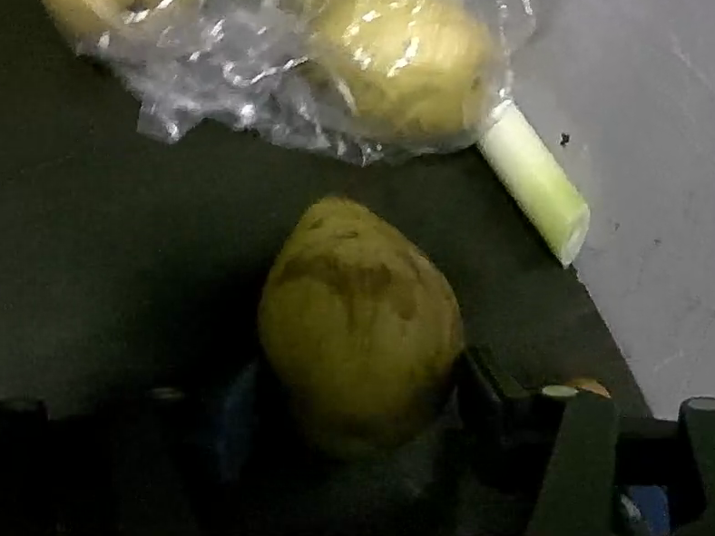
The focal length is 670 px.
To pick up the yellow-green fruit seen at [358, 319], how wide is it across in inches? 1.8 inches
